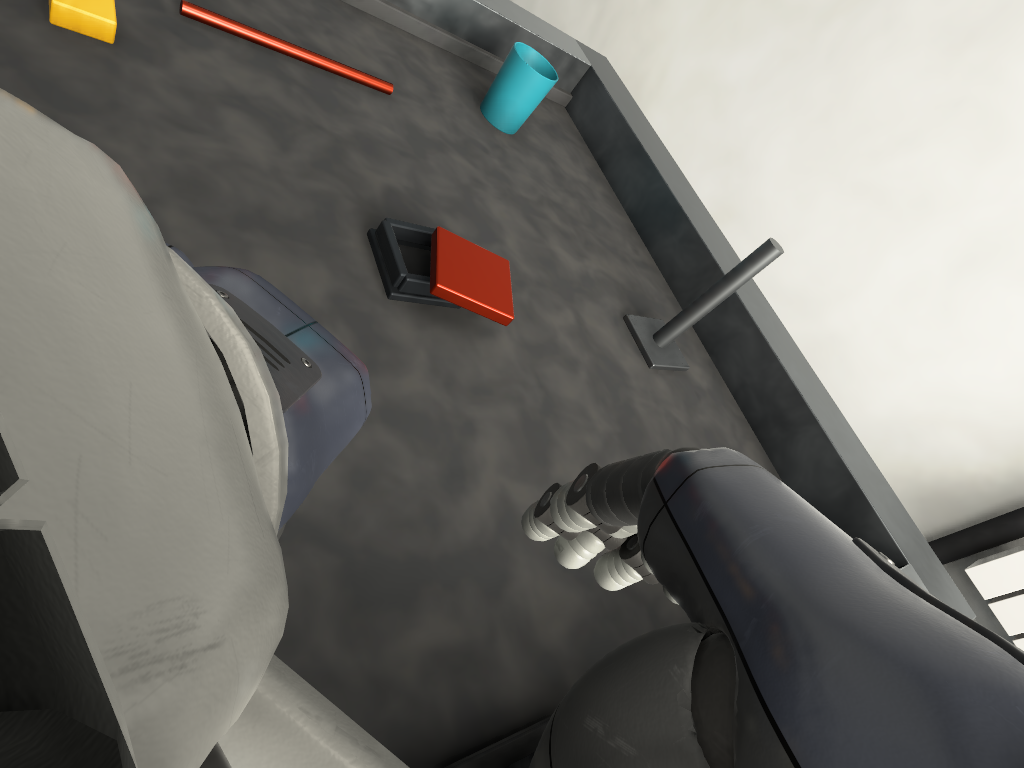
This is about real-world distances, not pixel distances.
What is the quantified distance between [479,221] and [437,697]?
0.439 metres

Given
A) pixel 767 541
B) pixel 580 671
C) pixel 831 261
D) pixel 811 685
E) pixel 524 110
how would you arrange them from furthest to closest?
pixel 831 261, pixel 524 110, pixel 580 671, pixel 767 541, pixel 811 685

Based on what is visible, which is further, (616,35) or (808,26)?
(616,35)

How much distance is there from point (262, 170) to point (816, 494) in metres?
0.621

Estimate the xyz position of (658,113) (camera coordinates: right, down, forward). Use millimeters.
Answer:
(623, -1151, 2542)

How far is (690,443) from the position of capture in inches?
23.76

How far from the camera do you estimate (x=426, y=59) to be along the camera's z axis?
745mm

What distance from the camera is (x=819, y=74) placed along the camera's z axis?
2.047 m

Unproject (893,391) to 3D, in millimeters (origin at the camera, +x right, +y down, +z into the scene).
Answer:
(1186, 23, 1856)

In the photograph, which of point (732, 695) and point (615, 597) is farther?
point (615, 597)

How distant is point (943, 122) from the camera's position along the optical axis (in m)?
1.775

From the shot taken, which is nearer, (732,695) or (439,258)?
(732,695)

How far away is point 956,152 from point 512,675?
209.2cm

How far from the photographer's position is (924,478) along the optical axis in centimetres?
178.9

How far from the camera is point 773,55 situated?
217.0 cm

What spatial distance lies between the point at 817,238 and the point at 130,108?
2106mm

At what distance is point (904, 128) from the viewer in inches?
72.87

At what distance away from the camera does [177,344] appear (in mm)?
56

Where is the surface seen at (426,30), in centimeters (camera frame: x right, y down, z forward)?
(-10.9, -45.1, 76.1)

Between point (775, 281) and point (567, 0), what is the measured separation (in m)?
1.867

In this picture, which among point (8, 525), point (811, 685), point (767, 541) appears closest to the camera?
point (8, 525)

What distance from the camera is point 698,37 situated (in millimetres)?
2405
